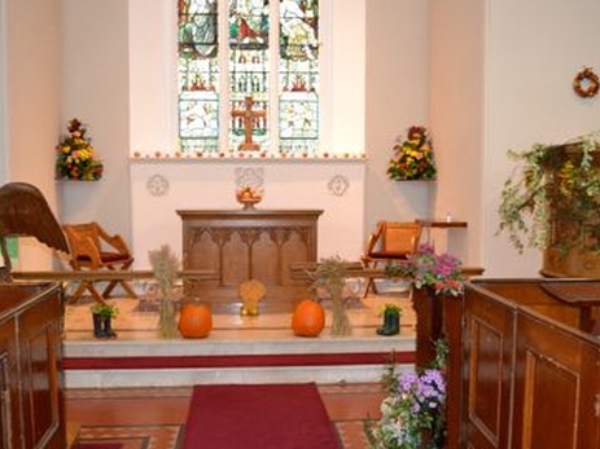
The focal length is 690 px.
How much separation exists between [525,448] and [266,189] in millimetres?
6490

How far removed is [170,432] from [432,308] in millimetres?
1911

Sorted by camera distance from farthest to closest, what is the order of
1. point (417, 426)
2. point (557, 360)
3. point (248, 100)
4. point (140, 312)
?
point (248, 100)
point (140, 312)
point (417, 426)
point (557, 360)

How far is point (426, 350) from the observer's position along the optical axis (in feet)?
13.0

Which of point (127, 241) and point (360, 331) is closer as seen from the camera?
point (360, 331)

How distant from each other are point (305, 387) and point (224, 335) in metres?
0.99

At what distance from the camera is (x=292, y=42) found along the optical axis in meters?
9.34

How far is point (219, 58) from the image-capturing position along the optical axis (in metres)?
9.27

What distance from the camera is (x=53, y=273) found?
5.88 m

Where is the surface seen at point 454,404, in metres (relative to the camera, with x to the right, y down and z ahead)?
(0.78, 0.91, 3.49)

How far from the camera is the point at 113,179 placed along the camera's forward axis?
28.9 ft

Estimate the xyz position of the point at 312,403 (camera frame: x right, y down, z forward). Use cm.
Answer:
(10, 131, 505)

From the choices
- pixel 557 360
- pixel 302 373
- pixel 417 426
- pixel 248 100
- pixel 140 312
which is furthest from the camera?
pixel 248 100

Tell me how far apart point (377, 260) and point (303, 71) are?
2.93 metres

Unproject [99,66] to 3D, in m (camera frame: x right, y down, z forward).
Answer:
(-2.55, -2.00, 8.76)

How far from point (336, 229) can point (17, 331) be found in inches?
253

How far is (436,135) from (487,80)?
1.78 m

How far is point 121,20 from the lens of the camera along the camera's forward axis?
8.76m

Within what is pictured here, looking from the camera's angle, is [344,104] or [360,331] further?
[344,104]

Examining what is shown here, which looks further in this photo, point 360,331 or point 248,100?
point 248,100

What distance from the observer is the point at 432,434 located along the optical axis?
3.74m

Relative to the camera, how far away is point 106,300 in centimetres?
792

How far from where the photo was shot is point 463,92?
773 cm
